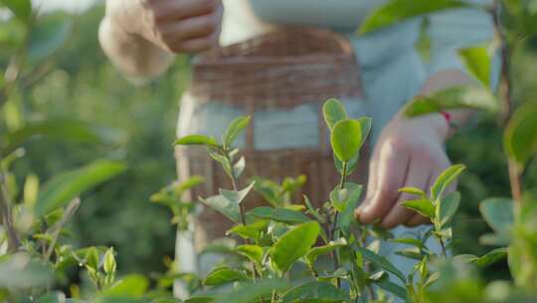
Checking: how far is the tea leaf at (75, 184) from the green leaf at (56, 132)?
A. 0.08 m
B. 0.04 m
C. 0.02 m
B
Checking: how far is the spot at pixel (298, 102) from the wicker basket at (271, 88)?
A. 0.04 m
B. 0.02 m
A
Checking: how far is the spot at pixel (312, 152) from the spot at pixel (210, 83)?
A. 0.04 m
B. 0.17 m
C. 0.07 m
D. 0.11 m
B
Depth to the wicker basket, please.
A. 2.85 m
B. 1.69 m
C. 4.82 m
B
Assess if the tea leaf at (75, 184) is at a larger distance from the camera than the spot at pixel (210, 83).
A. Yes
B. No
B
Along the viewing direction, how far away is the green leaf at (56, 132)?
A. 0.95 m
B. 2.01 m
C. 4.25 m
A
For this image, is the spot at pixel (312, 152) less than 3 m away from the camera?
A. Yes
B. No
A
